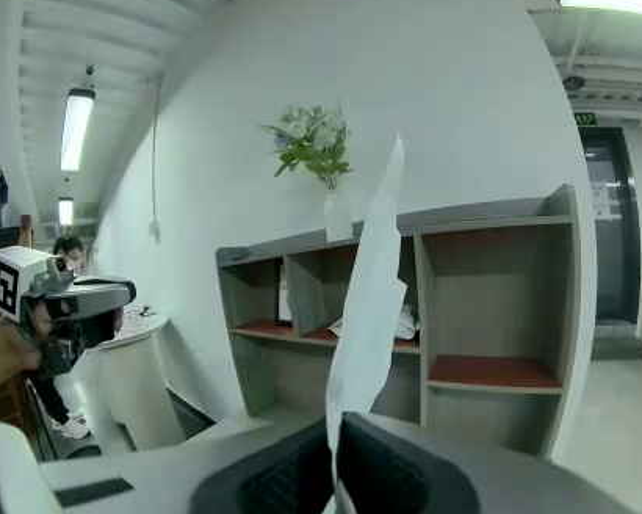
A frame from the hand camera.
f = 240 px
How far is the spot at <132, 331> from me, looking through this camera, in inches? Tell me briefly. Roughly 36.9in from the viewpoint.
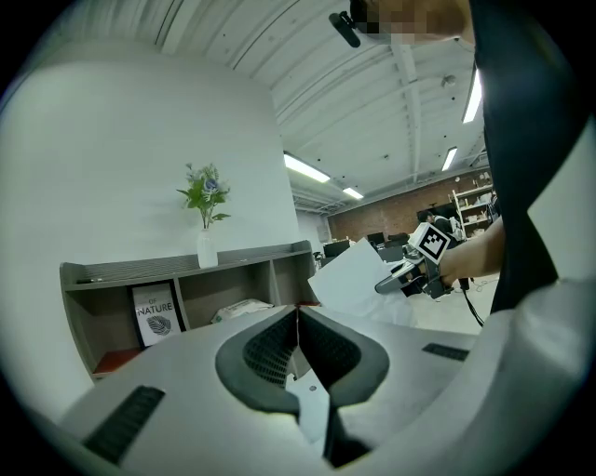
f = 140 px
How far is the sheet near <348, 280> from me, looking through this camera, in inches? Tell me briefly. Roughly 12.8in from the viewpoint.
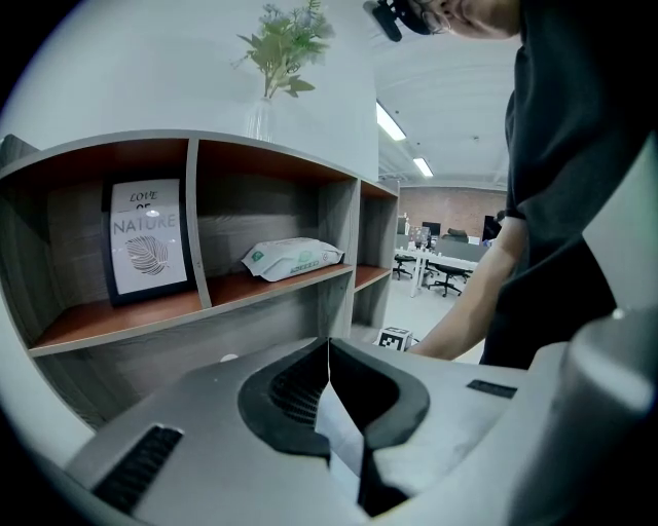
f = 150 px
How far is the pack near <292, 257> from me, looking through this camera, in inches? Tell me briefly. Roughly 10.6in from the viewpoint.
